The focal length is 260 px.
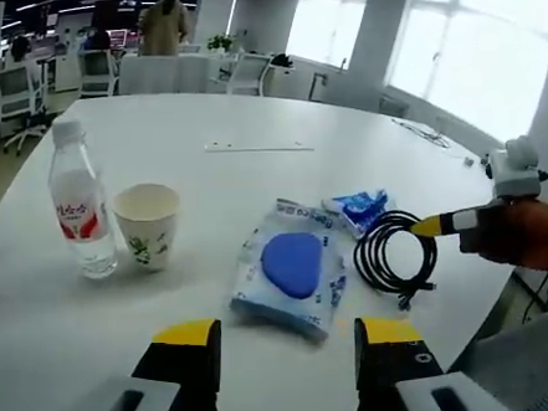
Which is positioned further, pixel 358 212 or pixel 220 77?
pixel 220 77

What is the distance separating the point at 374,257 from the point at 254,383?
0.220 m

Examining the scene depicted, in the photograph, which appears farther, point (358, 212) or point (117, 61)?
point (117, 61)

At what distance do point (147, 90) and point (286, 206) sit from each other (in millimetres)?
986

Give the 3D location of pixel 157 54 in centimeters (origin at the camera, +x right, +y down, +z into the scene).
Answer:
(-119.8, -151.9, 213.8)

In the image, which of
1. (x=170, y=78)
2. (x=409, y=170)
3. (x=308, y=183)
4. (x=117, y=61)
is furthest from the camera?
(x=117, y=61)

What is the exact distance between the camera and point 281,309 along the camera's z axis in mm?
235

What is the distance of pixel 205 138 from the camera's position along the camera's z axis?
2.010 ft

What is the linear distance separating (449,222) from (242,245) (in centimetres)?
25.4

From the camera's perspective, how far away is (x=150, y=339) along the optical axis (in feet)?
0.668

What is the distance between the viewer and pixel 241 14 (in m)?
5.452

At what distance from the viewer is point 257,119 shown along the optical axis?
0.818m

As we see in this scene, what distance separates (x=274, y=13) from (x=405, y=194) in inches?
215.79

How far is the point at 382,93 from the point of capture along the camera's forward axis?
2.706 metres

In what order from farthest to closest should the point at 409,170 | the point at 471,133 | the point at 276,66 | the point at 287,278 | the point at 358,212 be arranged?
the point at 276,66 → the point at 471,133 → the point at 409,170 → the point at 358,212 → the point at 287,278

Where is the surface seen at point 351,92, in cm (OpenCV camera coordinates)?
(98.7, -147.6, 309.0)

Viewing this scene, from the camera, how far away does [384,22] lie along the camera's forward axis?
237.8cm

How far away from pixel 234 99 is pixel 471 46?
242.4 cm

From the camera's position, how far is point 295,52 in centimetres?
405.5

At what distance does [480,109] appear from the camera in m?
1.765

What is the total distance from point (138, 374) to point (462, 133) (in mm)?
2713

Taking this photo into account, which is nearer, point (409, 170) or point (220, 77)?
point (409, 170)

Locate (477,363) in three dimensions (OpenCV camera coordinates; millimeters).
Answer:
(254, 201, 210)
